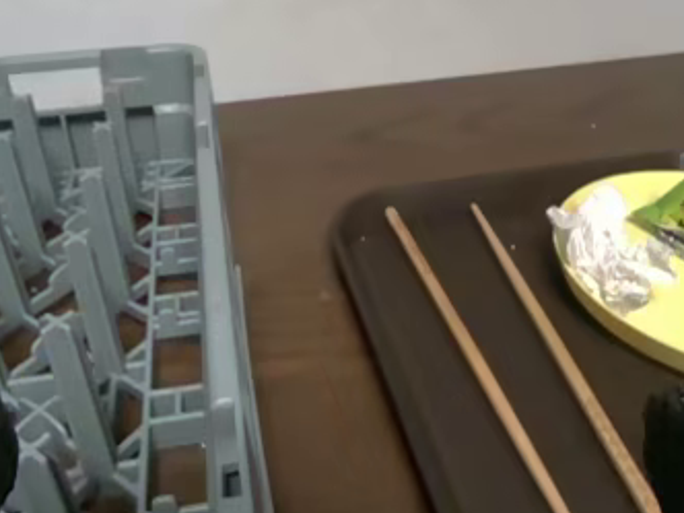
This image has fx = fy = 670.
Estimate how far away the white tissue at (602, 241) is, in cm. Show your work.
Actual size ~ 6.6 cm
Opposite edges: (575, 210), (649, 293)
Apparent size = sqrt((649 - 575)**2 + (293 - 210)**2) = 111 px
Depth = focal length * actual size / apparent size = 670 * 6.6 / 111 = 39.8 cm
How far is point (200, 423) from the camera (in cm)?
29.0
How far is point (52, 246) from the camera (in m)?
0.40
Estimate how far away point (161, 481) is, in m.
0.27
